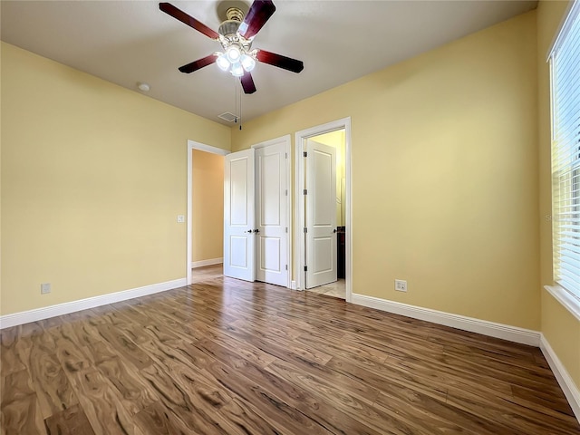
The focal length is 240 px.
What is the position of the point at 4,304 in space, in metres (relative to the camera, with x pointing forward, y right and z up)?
(2.35, -2.84, -0.87)

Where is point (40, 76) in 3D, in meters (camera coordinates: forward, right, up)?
(2.57, -2.72, 1.54)

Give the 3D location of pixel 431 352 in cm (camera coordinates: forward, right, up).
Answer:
(189, 114, -109)

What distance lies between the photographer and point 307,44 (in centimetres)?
239

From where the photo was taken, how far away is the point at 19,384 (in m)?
1.54

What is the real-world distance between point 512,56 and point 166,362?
3.83m

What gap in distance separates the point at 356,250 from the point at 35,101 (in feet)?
13.1

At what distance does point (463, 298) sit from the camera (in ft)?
7.48

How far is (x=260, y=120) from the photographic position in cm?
409

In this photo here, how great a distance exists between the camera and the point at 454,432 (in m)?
1.19

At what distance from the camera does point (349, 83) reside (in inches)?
120

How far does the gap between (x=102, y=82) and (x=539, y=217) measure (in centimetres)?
491

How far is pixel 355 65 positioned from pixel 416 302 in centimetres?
274

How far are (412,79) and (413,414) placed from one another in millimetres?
2984

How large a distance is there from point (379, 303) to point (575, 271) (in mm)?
1683

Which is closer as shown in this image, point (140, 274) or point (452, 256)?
point (452, 256)

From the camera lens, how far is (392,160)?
2.72 metres

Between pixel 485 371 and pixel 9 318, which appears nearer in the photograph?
pixel 485 371

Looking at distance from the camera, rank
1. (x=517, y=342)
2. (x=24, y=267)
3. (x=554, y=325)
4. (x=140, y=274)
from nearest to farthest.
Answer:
(x=554, y=325) → (x=517, y=342) → (x=24, y=267) → (x=140, y=274)

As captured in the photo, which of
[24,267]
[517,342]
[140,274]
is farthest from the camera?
[140,274]

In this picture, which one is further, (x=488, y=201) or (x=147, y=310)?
(x=147, y=310)

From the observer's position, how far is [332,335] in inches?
85.9

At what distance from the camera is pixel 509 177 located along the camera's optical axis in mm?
2072
